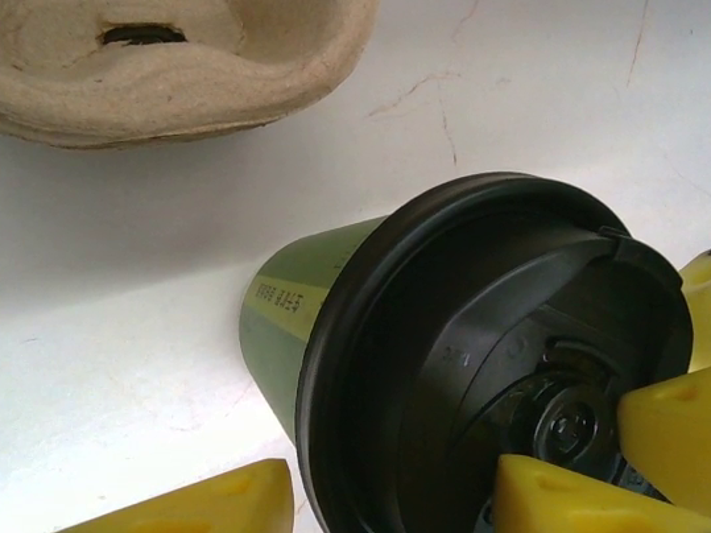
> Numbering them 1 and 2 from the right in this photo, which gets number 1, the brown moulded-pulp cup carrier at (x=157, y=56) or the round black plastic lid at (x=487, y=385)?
the round black plastic lid
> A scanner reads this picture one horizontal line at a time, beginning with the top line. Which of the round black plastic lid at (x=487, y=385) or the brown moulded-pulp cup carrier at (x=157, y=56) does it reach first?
the brown moulded-pulp cup carrier
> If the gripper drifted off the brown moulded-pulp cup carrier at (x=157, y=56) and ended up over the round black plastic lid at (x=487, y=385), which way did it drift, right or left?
right
